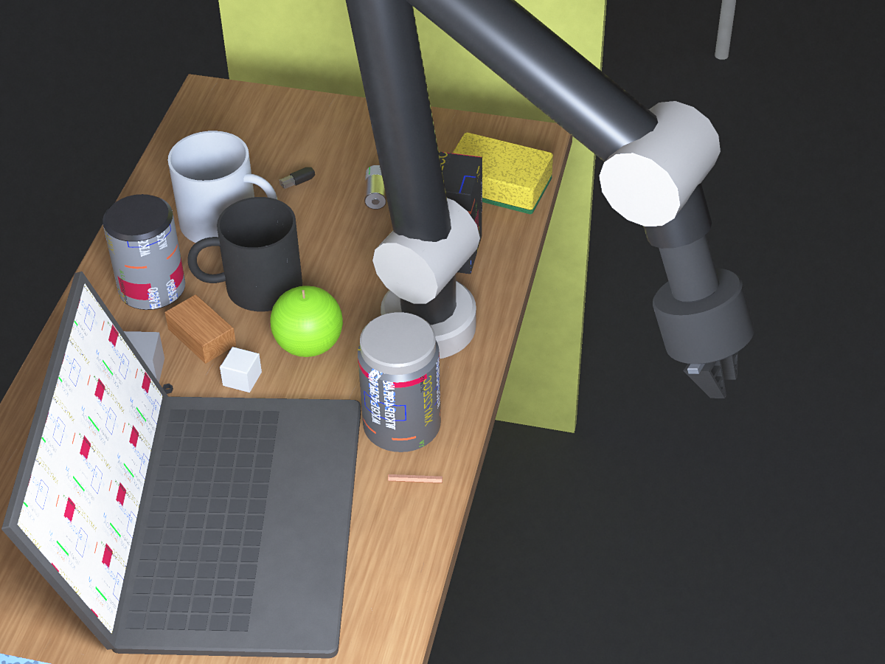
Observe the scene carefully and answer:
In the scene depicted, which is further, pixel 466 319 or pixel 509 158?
pixel 509 158

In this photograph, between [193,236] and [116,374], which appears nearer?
[116,374]

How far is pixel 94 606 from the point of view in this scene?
54.60 inches

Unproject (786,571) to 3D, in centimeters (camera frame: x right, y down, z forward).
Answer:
(52.2, 36.3, 238.5)

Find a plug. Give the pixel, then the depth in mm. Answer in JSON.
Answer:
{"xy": [297, 177], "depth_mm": 1856}

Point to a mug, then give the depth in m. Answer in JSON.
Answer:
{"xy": [257, 266], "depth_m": 1.669}

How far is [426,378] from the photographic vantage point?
150.7 cm

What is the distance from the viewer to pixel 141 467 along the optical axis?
1.528 m

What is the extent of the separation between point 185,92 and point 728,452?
1.087 meters

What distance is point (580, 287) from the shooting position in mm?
2345

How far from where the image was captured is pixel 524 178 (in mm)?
1809

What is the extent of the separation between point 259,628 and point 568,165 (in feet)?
3.201

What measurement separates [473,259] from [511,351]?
131 mm

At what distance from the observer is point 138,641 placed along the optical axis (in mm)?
1411

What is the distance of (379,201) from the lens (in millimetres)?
1824

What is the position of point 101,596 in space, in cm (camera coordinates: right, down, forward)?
(-30.4, 23.6, 140.3)

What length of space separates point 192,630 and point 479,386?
0.403 meters

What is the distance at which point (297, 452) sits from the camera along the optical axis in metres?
1.562

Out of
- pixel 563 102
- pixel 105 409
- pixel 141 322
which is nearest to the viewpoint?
pixel 563 102
